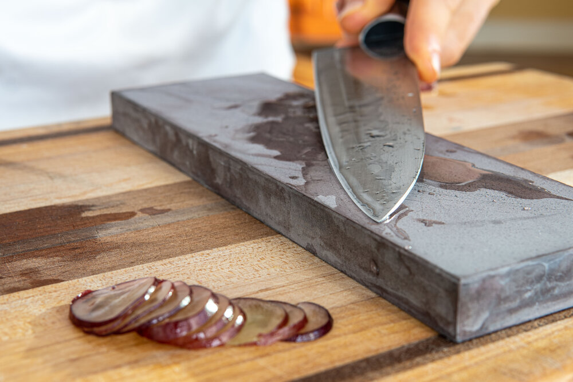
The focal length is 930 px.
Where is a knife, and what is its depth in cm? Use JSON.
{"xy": [371, 117], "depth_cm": 40.5}
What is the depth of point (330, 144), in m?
0.380
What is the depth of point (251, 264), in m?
0.339
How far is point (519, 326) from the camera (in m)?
0.305
